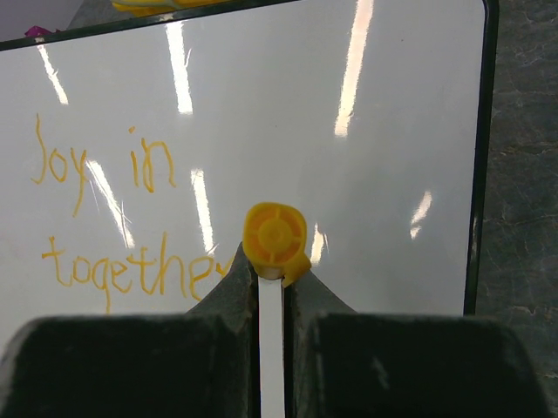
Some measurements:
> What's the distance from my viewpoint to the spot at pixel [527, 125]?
28.0 cm
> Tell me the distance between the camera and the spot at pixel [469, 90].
16.7 cm
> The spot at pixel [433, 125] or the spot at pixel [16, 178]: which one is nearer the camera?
the spot at pixel [433, 125]
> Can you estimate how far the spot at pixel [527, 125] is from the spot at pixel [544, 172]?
4.4 cm
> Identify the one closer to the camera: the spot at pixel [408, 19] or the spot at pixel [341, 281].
the spot at pixel [408, 19]
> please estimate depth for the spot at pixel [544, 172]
26.2 cm
